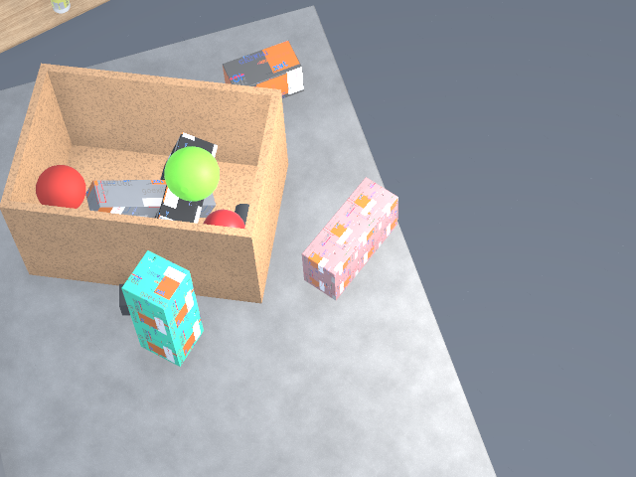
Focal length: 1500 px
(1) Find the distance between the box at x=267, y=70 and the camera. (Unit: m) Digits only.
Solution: 2.50
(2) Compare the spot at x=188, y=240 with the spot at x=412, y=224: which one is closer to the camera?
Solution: spot at x=188, y=240
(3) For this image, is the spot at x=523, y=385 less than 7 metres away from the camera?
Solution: yep
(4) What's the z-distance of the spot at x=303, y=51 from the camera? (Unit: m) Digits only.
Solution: 2.61
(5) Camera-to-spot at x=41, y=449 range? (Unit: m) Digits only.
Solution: 2.27
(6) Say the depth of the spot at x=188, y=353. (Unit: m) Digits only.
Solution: 2.34
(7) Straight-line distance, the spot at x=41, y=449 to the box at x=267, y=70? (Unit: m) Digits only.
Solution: 0.72
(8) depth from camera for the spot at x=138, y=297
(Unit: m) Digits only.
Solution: 2.16
